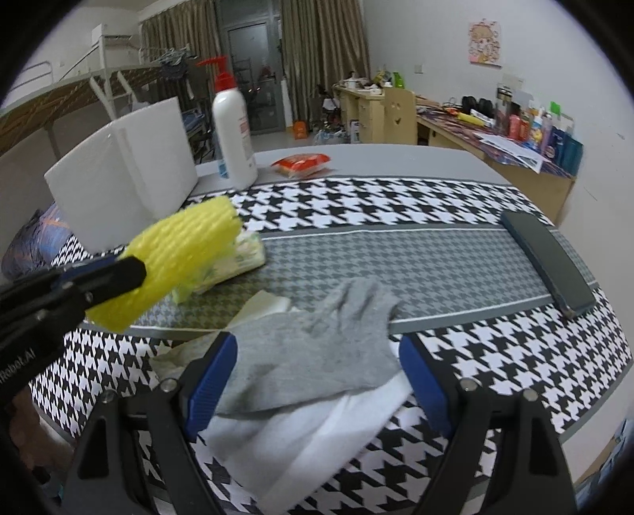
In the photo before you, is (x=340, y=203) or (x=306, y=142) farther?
(x=306, y=142)

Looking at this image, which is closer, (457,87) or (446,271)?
(446,271)

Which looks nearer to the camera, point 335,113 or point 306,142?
point 335,113

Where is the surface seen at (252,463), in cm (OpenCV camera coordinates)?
(-3.4, 10.0, 9.3)

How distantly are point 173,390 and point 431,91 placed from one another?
2.165 meters

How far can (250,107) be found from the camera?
3.064 meters

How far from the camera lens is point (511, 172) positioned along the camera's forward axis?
0.456 metres

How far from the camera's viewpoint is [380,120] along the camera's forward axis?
1435 mm

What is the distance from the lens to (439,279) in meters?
0.185

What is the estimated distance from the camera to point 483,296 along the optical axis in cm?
16.8

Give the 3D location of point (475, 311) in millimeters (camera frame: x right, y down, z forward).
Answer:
(124, 32, 160)

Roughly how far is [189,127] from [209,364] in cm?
347.7

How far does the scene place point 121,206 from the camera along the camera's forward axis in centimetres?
21.6

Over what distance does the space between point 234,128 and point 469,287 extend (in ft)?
1.035

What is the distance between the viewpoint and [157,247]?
11.6 centimetres

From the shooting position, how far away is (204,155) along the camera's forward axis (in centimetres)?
275.2

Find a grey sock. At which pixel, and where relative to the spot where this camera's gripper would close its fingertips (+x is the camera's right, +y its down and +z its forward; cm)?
(313, 345), offset (-0.3, 0.8, 1.0)
